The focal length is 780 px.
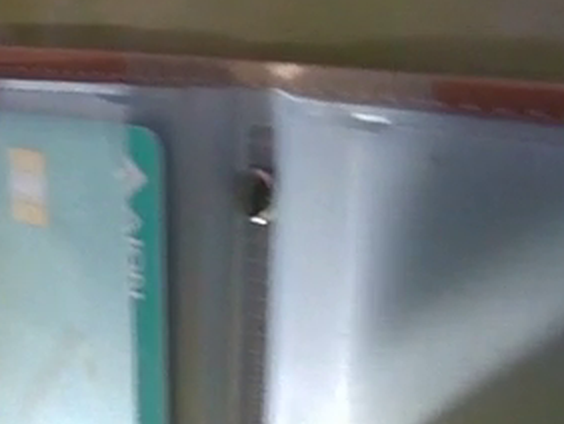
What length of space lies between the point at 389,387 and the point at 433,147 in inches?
1.14

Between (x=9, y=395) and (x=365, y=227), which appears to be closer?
(x=365, y=227)

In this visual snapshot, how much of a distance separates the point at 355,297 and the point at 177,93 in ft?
0.106

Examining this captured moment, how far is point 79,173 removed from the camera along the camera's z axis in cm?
10.2

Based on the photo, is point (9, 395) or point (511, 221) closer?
point (511, 221)

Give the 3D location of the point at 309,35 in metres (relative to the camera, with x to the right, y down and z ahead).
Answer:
(0.003, -0.020, 0.092)

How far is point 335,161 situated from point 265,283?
1.9cm

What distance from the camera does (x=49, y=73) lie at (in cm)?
11.7

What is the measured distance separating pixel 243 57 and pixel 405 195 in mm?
27

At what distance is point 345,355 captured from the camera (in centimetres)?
9.7

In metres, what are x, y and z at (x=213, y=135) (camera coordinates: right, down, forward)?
(-0.009, -0.009, 0.096)

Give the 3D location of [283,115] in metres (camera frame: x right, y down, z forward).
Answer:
(0.000, -0.011, 0.095)

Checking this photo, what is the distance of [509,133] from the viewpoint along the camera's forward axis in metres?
0.082

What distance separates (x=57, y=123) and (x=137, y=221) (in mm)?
18

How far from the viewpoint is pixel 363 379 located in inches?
3.78

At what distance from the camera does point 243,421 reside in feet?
0.355

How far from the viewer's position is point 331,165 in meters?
0.093

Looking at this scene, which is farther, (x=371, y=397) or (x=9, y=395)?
(x=9, y=395)

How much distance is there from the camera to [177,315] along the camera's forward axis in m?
0.100

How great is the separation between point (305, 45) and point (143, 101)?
0.066ft

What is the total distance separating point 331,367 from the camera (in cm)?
9.8
